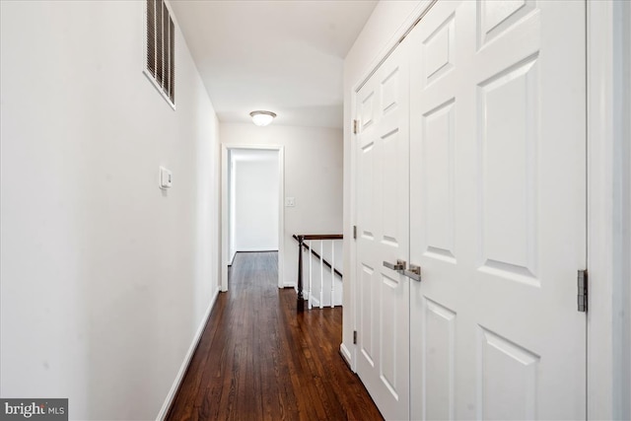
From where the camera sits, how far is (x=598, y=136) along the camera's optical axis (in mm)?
629

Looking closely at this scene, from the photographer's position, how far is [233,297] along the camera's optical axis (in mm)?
3973

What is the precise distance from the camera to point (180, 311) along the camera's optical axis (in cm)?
206

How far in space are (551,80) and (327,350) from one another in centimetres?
234

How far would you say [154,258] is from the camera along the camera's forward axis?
1.52m

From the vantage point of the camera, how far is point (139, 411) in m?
1.30

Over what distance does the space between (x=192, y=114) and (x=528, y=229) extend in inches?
95.9

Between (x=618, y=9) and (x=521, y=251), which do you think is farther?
(x=521, y=251)

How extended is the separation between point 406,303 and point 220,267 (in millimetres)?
3324

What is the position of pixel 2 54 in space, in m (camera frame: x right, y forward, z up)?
(-0.62, 0.60, 0.31)

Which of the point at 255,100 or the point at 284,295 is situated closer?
the point at 255,100

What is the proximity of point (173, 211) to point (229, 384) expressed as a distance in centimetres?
119

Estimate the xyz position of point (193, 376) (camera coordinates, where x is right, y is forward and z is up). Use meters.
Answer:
(-0.84, 2.09, -1.15)

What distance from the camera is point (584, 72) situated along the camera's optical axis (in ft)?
2.16

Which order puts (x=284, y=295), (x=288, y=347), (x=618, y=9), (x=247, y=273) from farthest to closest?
(x=247, y=273)
(x=284, y=295)
(x=288, y=347)
(x=618, y=9)

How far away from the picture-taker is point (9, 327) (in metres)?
0.62

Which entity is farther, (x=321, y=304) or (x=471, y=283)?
(x=321, y=304)

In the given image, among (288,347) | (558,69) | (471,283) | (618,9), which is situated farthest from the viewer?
(288,347)

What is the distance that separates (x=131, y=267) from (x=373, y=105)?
1.53 metres

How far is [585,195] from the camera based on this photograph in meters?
0.66

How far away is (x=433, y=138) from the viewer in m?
1.21

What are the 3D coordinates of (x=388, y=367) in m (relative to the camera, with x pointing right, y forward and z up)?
(0.39, 1.61, -0.84)

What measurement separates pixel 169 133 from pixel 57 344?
4.25ft
